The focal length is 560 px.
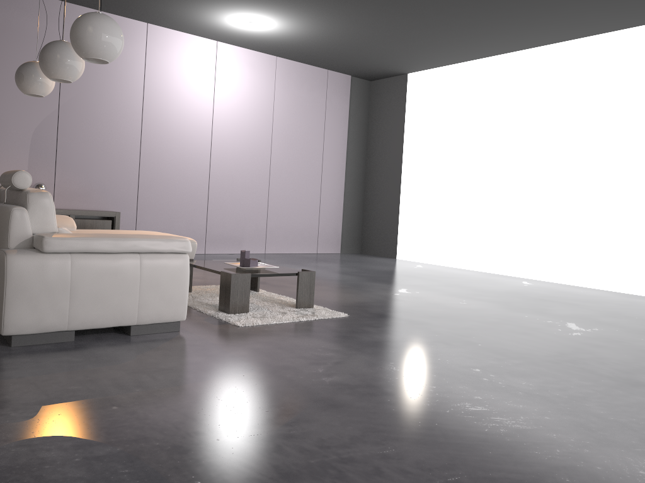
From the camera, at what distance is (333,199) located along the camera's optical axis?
925cm

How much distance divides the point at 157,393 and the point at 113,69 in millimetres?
5776

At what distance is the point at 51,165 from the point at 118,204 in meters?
0.92

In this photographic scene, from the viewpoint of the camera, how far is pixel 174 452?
1652 mm

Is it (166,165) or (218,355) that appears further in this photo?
(166,165)

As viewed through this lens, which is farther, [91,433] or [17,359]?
[17,359]

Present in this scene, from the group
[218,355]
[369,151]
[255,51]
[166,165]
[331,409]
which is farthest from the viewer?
[369,151]

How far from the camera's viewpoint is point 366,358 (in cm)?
284

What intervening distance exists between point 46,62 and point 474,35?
16.4 feet

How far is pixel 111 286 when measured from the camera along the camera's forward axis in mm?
2887

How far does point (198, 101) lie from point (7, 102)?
92.2 inches

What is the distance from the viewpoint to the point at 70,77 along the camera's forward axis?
4015 millimetres

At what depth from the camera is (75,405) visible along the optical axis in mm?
1973

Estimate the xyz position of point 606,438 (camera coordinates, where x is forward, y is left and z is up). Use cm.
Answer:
(197, -100, -79)

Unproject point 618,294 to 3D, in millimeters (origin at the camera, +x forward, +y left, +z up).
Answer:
(6091, -3235, -882)

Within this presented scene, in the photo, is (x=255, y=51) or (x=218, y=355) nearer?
(x=218, y=355)

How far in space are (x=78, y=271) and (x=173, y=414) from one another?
3.83ft

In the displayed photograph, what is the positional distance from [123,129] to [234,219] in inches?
78.5

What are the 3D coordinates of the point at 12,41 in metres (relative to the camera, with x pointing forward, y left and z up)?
(6.27, 3.48, 1.94)

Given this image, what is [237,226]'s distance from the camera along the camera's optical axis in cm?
815

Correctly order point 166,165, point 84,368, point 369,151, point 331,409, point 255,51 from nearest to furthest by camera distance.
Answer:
point 331,409 → point 84,368 → point 166,165 → point 255,51 → point 369,151

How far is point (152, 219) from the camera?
24.1ft

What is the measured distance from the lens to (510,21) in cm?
633
